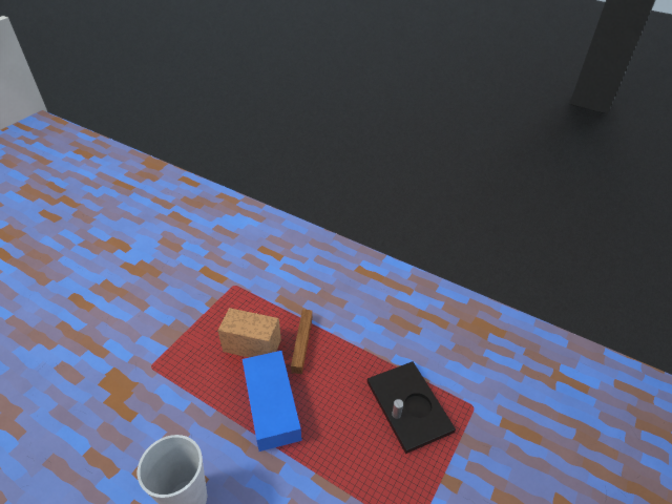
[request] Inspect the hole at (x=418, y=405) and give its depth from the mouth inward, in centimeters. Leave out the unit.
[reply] 0.8
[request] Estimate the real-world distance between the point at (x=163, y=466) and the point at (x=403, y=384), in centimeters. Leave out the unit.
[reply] 34.0
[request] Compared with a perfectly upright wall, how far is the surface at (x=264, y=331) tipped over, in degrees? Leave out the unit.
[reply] 90
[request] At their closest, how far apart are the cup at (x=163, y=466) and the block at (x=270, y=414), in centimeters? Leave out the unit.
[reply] 7.5
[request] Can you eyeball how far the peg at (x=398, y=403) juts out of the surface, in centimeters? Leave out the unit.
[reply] 3.0
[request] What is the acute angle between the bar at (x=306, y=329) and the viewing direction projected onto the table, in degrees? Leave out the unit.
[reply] 6
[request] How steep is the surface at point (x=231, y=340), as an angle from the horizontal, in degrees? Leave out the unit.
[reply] 90
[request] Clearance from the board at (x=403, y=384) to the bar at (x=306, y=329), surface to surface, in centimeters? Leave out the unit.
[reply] 9.8
